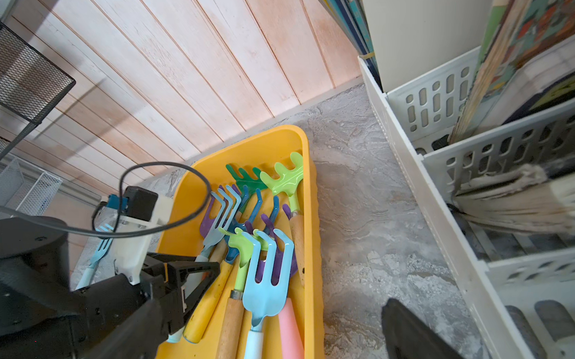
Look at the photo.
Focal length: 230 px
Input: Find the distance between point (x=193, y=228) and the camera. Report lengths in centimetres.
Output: 38cm.
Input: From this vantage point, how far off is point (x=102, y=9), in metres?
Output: 0.35m.
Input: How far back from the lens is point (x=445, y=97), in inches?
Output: 10in.
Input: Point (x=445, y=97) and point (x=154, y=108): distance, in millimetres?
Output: 518mm.
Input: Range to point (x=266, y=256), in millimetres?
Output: 302mm.
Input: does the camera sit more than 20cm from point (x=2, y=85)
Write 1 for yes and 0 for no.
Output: 1
